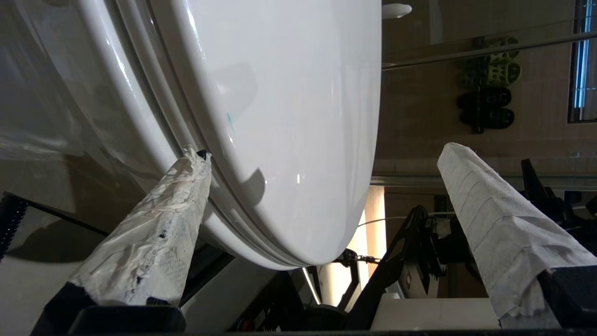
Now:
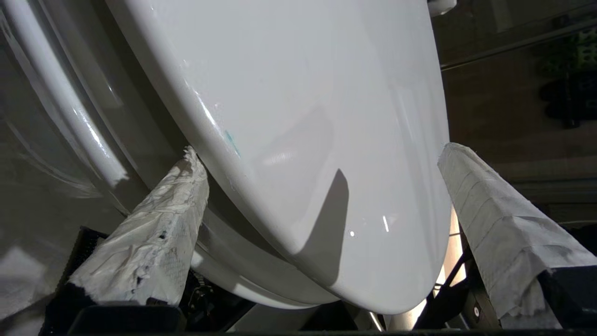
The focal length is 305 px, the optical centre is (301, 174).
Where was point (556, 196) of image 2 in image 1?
hidden
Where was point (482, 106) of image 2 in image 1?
[411, 106]
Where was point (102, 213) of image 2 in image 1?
[33, 178]
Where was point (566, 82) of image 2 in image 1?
[478, 95]
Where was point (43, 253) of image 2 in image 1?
out of view
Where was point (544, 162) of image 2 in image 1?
hidden
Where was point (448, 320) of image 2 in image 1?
[388, 286]
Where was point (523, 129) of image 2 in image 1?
[442, 131]
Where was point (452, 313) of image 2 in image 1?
[391, 281]
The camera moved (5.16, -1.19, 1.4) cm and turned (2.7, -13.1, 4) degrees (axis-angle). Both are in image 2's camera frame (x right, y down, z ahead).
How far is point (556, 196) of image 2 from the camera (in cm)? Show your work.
In image 1: hidden, so can't triangulate
Estimated depth ≈ 94.9 cm
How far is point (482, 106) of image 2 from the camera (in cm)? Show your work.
In image 1: (411, 106)
Lens distortion: small
With the camera's turn undone = (411, 106) rotated by (-2.7, 13.1, -4) degrees = (491, 103)
Parallax in x = 491 − 482 = 9 px, too small to triangulate
Estimated depth ≈ 140.2 cm
